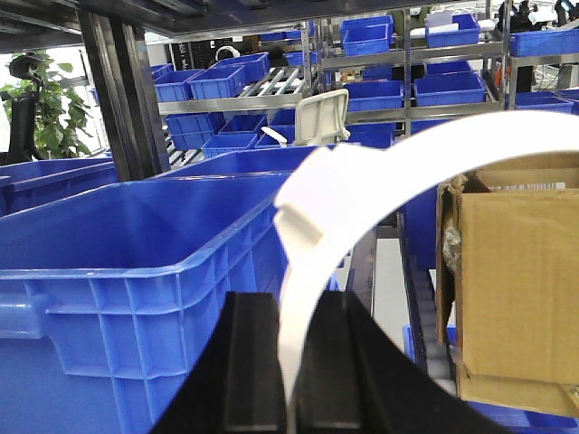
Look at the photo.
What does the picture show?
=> A wrist or gripper camera looks past a curved white band and dark gripper parts at plastic bins, a worn brown box and metal racks.
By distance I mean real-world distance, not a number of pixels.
What distance separates the point at 310,391 from the point at 342,403?
=> 0.006m
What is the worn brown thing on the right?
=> It is a cardboard box with frayed edges.
Can you measure the point at pixel 362,182 to the cardboard box at pixel 516,271?
=> 0.327m
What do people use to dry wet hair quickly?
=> A hair dryer
Tell me the distance from the viewpoint to the cardboard box at pixel 516,271.
=> 0.369m
